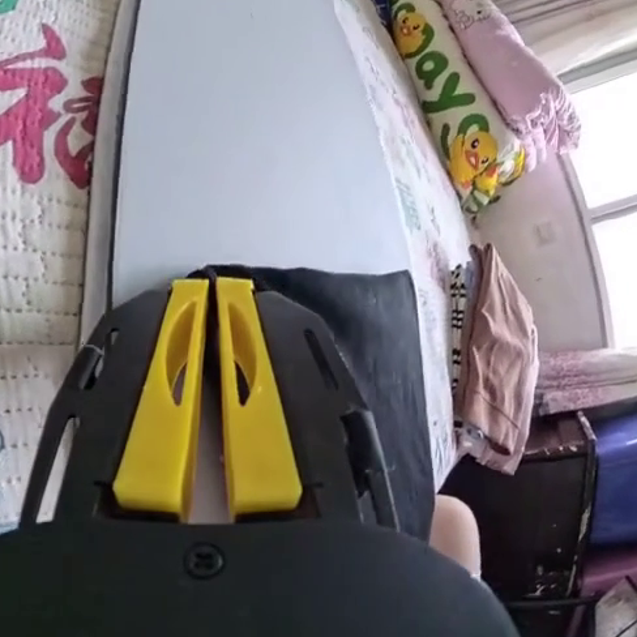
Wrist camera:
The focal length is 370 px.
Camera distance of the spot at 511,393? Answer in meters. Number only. 0.841
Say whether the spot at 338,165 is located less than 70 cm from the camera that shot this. yes
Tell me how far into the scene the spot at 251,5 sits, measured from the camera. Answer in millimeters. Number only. 330
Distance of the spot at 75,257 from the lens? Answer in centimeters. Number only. 14.7
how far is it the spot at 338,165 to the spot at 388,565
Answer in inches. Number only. 16.5
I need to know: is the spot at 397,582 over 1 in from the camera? yes
